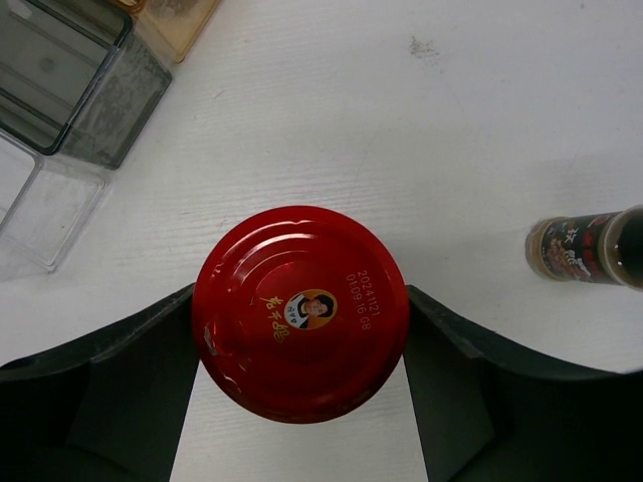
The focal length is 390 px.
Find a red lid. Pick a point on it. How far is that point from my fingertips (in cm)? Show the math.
Where the fingertips would meet: pixel (302, 292), depth ≈ 14.9 cm
Red lid: pixel (299, 305), depth ≈ 11.4 cm
Forward = object depth − fingertip depth = 11.4 − 14.9 = -3.5 cm
Right of the fingertips ≈ 0.1 cm
Down from the fingertips ≈ 0.0 cm
Distance = √(forward² + right² + down²) = √((-3.5)² + 0.1² + 0.0²) = 3.5 cm
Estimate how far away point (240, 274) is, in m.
0.116
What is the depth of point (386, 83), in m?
0.250
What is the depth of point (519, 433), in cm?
6.2
